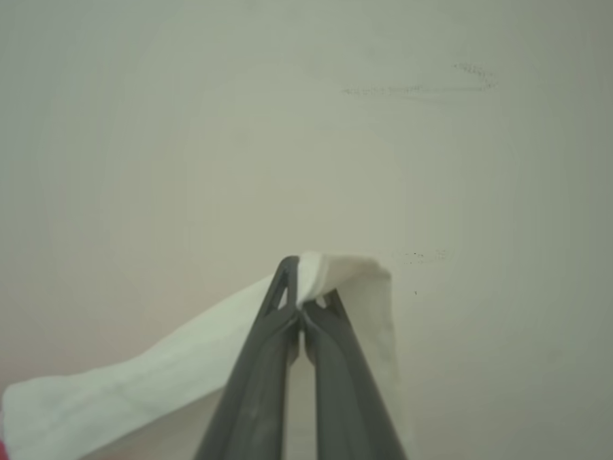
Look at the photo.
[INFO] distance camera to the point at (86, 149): 311 millimetres.
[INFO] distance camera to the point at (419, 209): 289 millimetres.
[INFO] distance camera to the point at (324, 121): 290 millimetres.
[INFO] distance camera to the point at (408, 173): 288 millimetres.
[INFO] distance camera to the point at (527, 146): 271 millimetres.
